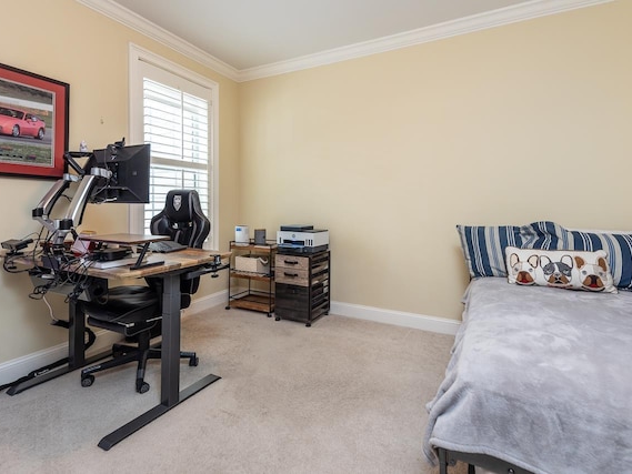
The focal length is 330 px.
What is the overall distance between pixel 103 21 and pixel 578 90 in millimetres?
3669

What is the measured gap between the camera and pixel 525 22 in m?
2.68

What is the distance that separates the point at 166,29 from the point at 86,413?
3.06 metres

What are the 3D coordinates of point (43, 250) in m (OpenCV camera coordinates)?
(-1.52, 0.07, 1.85)

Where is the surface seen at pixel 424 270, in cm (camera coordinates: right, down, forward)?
(101, 31, 314)

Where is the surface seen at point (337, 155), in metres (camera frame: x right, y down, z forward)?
(0.22, -0.85, 3.50)

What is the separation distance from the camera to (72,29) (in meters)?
2.39

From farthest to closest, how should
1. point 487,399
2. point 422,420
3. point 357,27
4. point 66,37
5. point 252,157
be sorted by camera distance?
point 252,157 > point 357,27 > point 66,37 > point 422,420 > point 487,399

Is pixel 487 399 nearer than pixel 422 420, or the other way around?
pixel 487 399

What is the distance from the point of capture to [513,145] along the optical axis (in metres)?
2.76

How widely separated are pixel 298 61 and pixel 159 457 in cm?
362

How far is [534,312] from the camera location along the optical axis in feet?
5.25

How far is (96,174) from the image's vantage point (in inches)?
74.0

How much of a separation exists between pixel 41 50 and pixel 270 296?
2.63 meters

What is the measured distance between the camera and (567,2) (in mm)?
2541

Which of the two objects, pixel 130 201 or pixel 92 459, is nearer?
pixel 92 459

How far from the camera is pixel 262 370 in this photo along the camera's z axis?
2322mm

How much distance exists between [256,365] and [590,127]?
303cm

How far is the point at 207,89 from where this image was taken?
3.57 meters

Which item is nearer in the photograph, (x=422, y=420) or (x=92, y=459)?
(x=92, y=459)

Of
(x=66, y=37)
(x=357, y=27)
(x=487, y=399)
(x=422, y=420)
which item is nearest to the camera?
(x=487, y=399)

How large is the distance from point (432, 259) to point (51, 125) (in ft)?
10.3

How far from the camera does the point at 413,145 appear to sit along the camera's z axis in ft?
10.3
